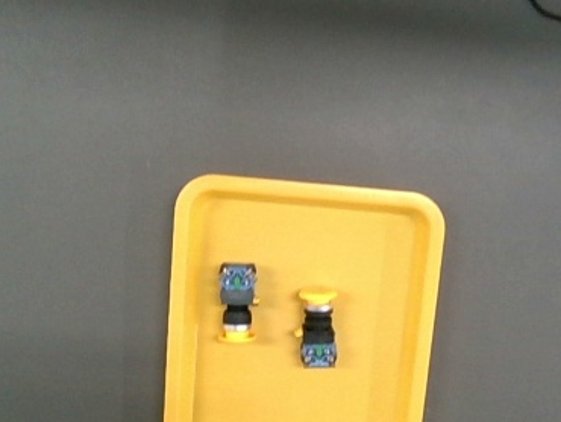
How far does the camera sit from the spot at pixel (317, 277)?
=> 23.8 inches.
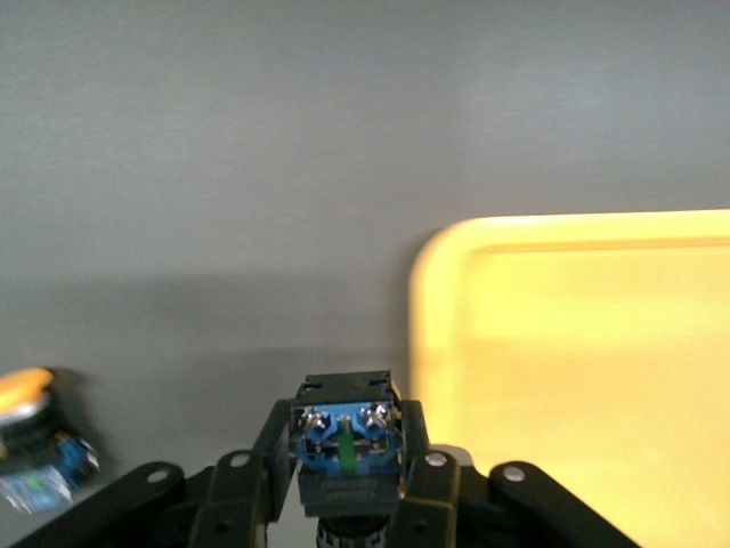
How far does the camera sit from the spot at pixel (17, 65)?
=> 9.3 inches.
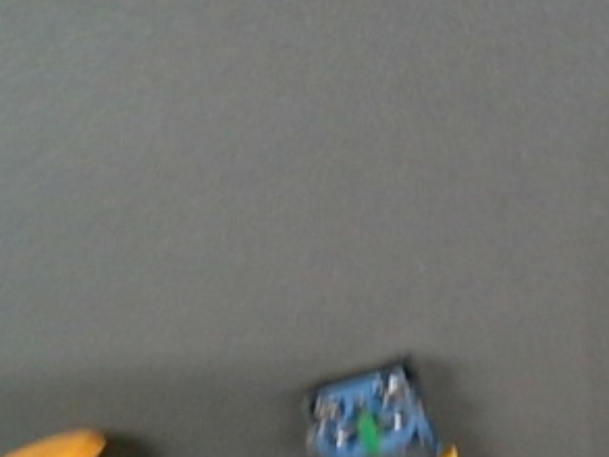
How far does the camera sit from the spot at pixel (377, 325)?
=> 10.4 inches.
